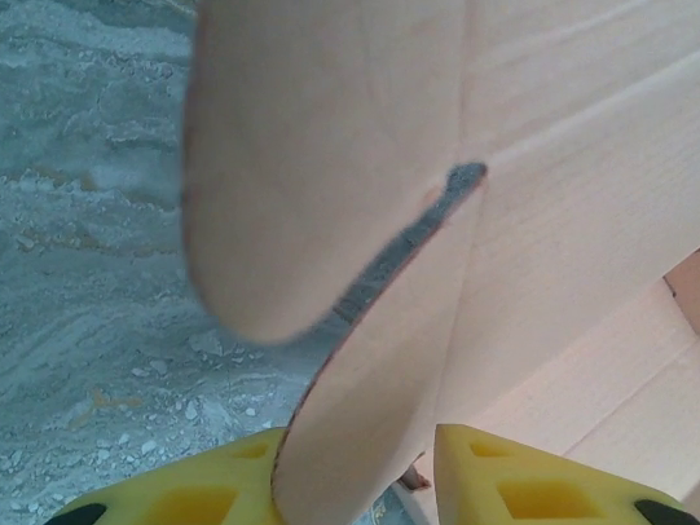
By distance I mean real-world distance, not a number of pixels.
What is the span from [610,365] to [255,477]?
174 millimetres

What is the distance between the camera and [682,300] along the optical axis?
211mm

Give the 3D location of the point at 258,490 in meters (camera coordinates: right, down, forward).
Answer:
(-0.012, 0.031, 0.068)

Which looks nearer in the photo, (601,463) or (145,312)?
(145,312)

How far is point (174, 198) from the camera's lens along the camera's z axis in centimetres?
16.9

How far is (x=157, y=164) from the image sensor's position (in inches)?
6.67

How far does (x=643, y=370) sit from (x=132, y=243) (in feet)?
0.656

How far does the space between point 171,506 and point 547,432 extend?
15.5 cm

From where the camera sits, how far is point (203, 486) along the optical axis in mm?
71

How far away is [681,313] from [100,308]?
22.6 centimetres

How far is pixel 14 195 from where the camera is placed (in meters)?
0.157

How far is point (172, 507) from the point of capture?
0.231 feet

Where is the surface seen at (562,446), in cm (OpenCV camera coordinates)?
(7.9, 6.9, 18.7)

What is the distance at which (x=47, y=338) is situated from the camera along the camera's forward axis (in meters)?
0.153

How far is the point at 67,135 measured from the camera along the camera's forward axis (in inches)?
6.46

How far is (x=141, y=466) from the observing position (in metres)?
0.153

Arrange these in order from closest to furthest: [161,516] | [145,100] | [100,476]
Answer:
[161,516] < [100,476] < [145,100]

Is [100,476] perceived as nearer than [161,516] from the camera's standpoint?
No

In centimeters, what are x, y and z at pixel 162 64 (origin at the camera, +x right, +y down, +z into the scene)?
(-6.5, -6.9, 17.6)

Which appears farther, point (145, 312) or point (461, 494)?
point (145, 312)

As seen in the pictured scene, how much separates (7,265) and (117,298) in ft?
0.107

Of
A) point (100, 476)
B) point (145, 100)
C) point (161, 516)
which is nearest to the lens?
point (161, 516)
